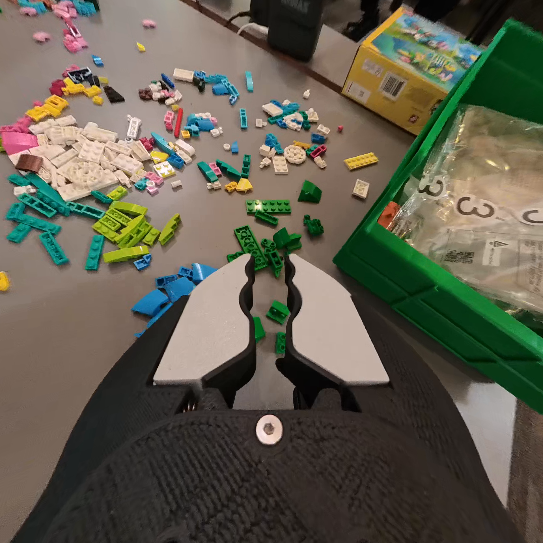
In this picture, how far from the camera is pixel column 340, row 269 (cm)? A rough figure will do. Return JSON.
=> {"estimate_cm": 23}
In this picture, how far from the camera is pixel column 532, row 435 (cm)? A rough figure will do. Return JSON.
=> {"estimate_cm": 93}
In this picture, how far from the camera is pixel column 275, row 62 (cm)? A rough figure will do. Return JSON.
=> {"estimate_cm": 36}
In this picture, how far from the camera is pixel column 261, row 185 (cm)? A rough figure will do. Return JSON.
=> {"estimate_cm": 26}
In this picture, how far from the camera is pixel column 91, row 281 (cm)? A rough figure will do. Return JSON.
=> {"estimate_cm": 19}
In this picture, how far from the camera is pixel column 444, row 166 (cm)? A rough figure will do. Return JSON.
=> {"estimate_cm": 21}
